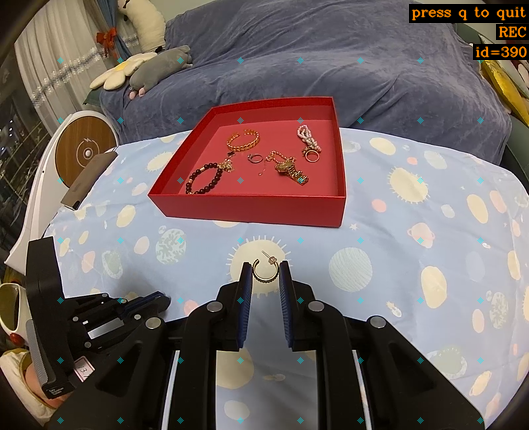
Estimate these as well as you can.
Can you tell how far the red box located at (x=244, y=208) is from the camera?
218 millimeters.
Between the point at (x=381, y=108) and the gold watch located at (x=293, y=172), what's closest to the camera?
The gold watch located at (x=293, y=172).
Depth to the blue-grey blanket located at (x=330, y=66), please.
579 millimeters.
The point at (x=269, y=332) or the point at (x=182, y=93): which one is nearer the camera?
The point at (x=269, y=332).
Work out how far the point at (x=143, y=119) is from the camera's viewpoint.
886 millimeters.
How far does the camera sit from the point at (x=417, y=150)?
266 millimeters.
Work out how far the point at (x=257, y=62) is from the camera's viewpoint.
725 millimeters.
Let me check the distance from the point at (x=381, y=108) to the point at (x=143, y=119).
1139 millimeters.
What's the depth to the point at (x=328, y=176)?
258 millimeters.
